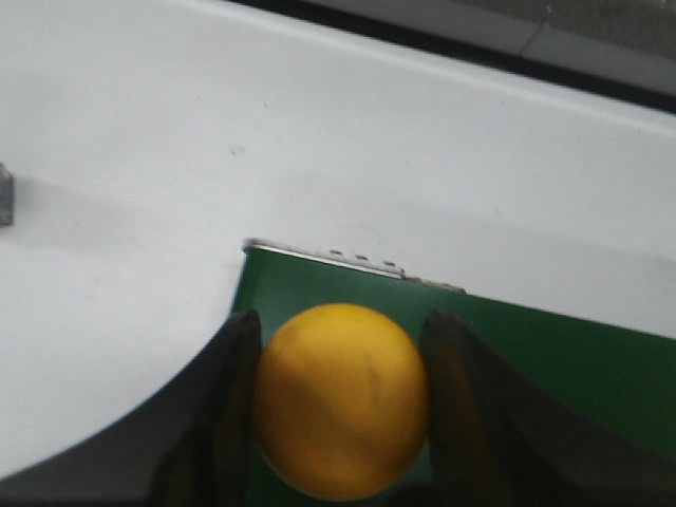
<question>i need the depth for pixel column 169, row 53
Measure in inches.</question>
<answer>Estimated at 14 inches.</answer>
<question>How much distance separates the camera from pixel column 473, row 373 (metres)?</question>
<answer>Somewhere near 0.09 metres.</answer>
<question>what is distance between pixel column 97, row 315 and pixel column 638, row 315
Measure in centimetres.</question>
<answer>It comes to 34 centimetres.</answer>
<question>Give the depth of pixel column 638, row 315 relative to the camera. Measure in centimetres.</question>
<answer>Estimated at 34 centimetres.</answer>
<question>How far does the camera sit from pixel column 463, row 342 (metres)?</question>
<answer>It's about 0.10 metres away.</answer>
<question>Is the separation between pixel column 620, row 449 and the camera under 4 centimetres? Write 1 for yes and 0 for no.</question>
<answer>0</answer>
